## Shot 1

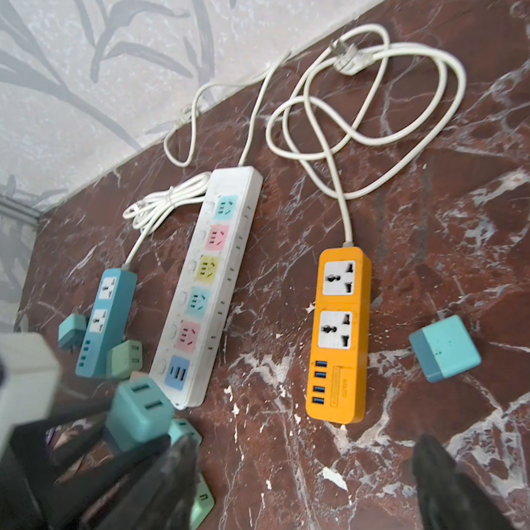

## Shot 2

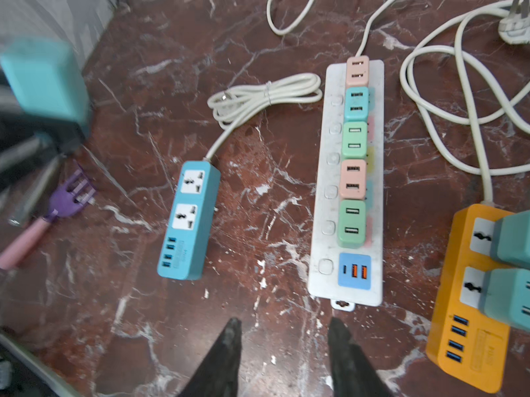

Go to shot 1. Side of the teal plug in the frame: right.
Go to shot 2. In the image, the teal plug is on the right.
